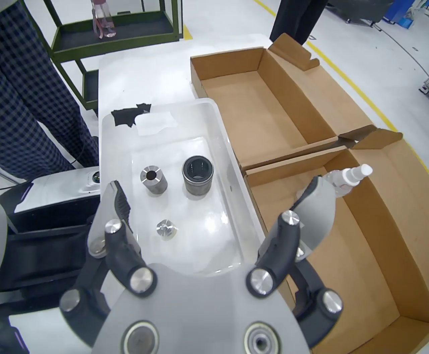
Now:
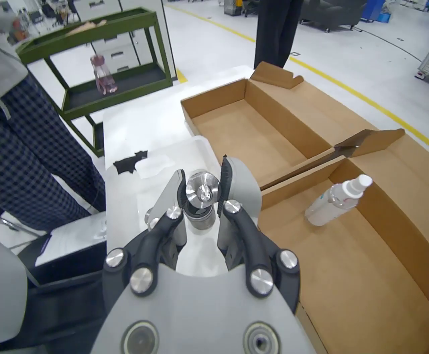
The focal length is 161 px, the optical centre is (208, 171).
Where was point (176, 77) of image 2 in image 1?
[182, 34]
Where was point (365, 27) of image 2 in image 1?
[385, 27]
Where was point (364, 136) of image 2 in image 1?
[368, 132]
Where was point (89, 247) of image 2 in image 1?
[73, 200]
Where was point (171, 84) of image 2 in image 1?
[177, 39]
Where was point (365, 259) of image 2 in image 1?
[341, 243]
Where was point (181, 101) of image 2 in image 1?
[191, 58]
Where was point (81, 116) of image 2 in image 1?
[71, 60]
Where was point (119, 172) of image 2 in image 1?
[116, 123]
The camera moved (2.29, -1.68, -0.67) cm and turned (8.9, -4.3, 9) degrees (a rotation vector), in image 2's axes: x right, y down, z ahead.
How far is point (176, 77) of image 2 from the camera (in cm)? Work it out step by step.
In image 1: (182, 34)
Lens distortion: too large to triangulate
Depth ≈ 188.5 cm
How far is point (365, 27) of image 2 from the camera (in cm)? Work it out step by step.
In image 1: (385, 27)
Lens distortion: too large to triangulate
Depth ≈ 262.8 cm
